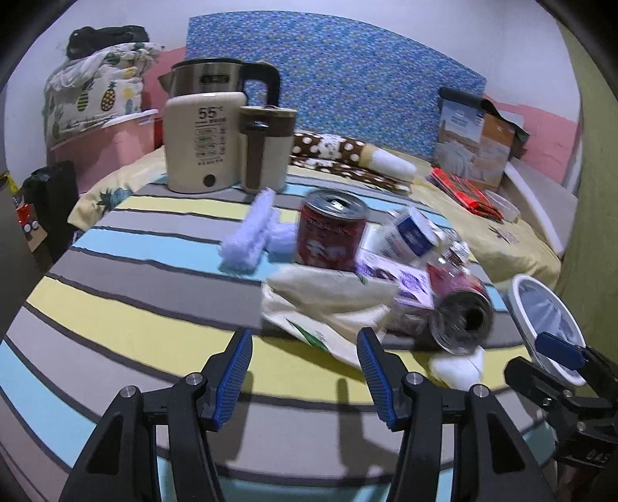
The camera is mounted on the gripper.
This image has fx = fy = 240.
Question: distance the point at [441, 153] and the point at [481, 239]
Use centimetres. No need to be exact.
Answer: 92 cm.

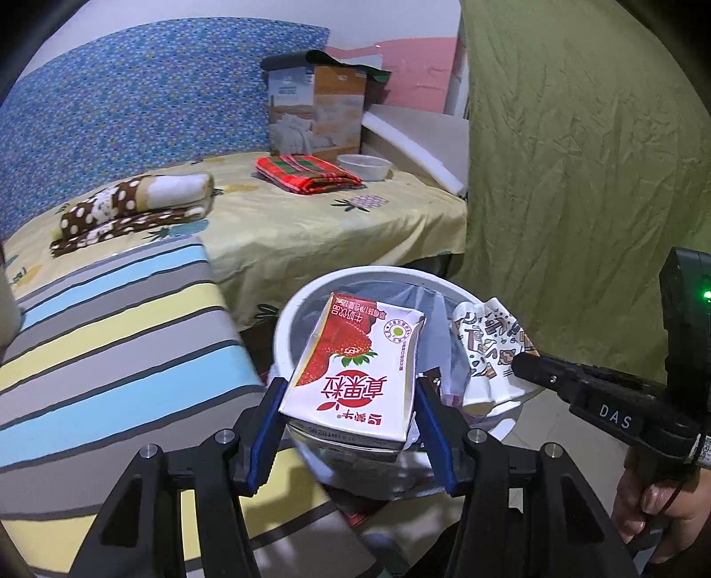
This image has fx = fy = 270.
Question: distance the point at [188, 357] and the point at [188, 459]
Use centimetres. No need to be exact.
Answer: 16 cm.

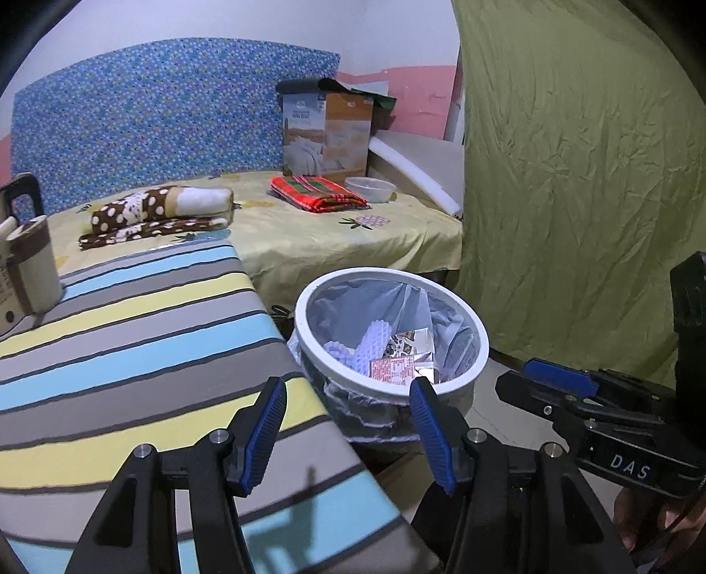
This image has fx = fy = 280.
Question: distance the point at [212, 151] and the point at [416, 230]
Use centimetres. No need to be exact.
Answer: 113 cm.

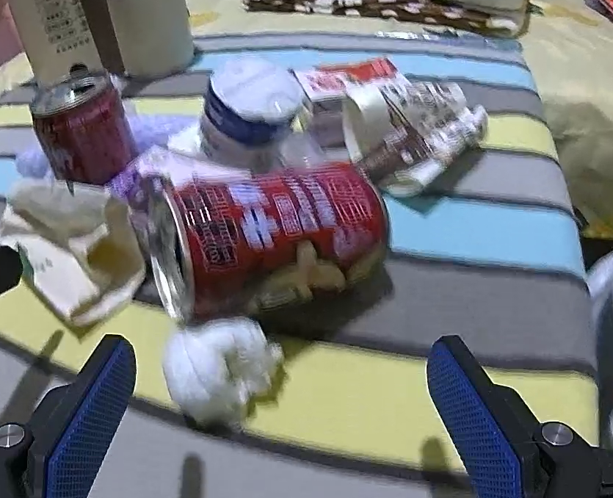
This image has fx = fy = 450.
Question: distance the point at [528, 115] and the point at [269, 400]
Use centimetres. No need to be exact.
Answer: 27 cm.

